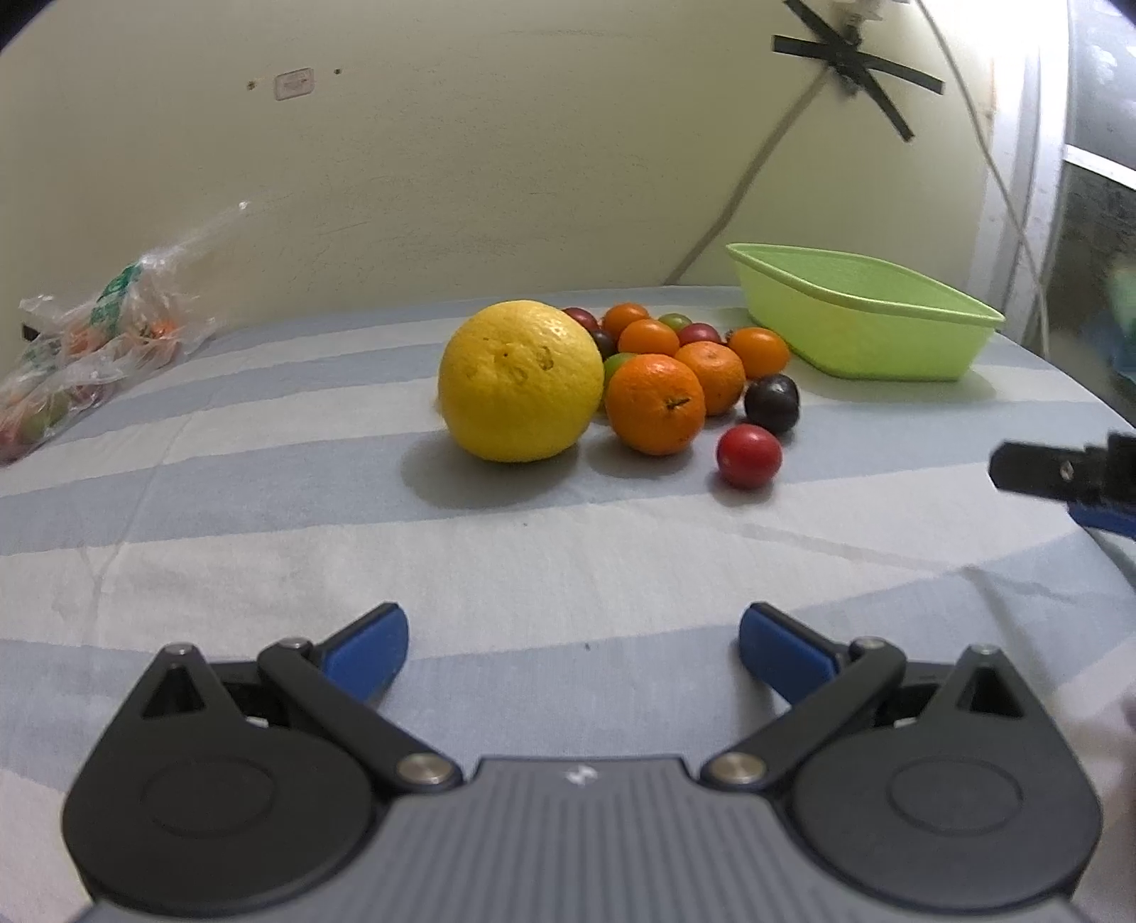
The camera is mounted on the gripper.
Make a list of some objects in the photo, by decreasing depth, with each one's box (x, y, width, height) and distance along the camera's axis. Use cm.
1. black round fruit: [590, 330, 28, 31], 28.4 cm
2. red cherry tomato: [678, 322, 45, 24], 28.3 cm
3. green plastic basket: [727, 244, 278, 137], 26.5 cm
4. black round fruit: [744, 374, 56, 61], 23.4 cm
5. red cherry tomato: [716, 424, 66, 65], 20.1 cm
6. yellow grapefruit: [438, 300, 166, 162], 19.6 cm

